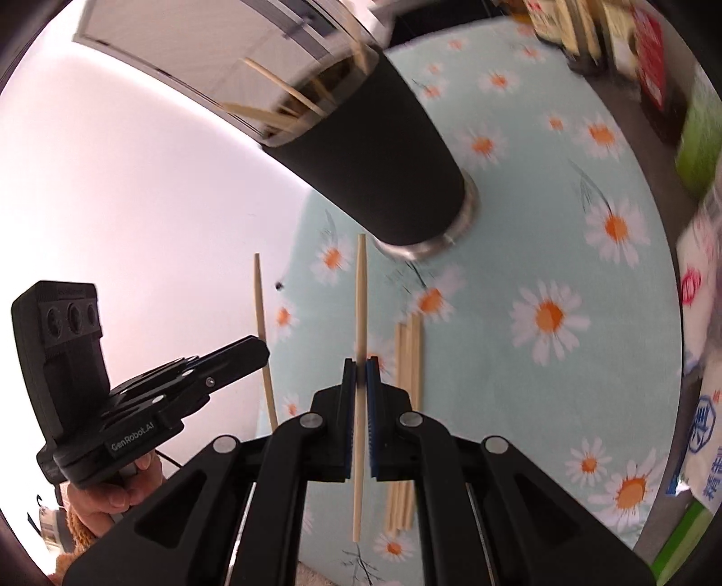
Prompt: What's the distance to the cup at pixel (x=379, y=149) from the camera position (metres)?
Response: The range from the camera to the cup at pixel (x=379, y=149) is 0.145 m.

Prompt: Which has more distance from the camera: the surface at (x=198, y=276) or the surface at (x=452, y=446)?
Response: Measured from the camera, the farther of the surface at (x=452, y=446) and the surface at (x=198, y=276) is the surface at (x=198, y=276).

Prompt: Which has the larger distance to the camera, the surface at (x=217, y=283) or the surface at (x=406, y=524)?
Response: Given the surface at (x=217, y=283) and the surface at (x=406, y=524), the farther one from the lens is the surface at (x=217, y=283).

